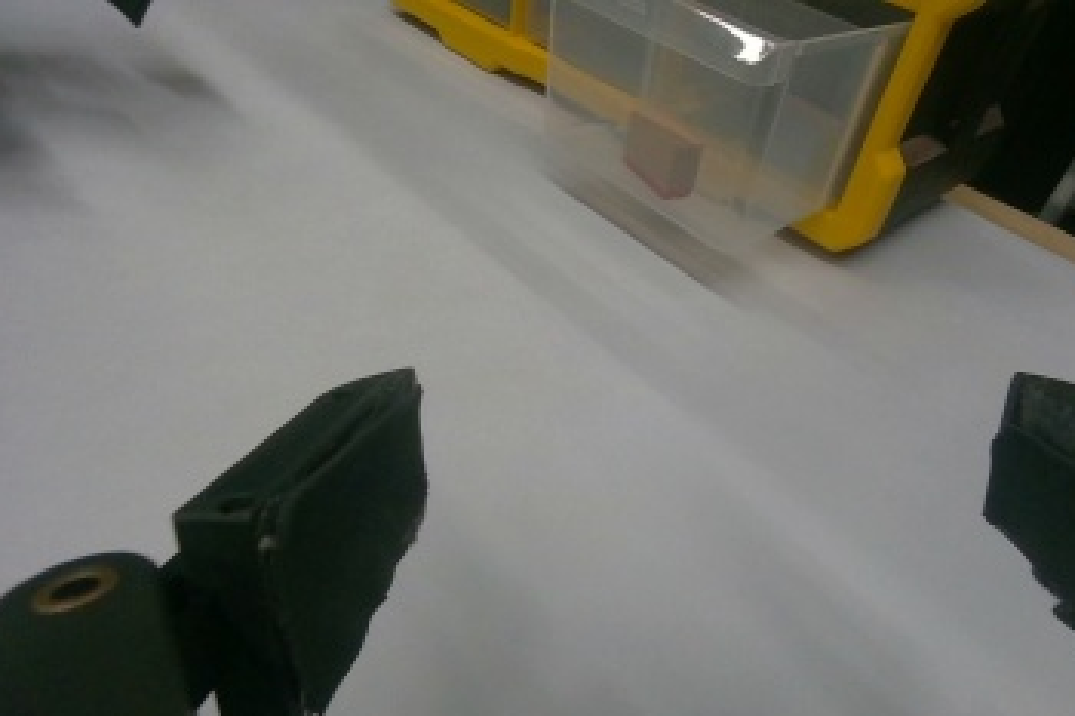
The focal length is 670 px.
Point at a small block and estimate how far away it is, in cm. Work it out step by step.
Position in the image: (661, 155)
Edges: (646, 182), (671, 132)
Apparent span = √((671 − 646)² + (182 − 132)²) = 56 px
True span ≈ 2.3 cm
Distance from the camera = focal length × true span / apparent span = 670 × 2.3 / 56 = 27.5 cm
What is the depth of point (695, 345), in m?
0.250
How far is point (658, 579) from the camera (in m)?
0.173
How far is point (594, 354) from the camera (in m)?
0.236
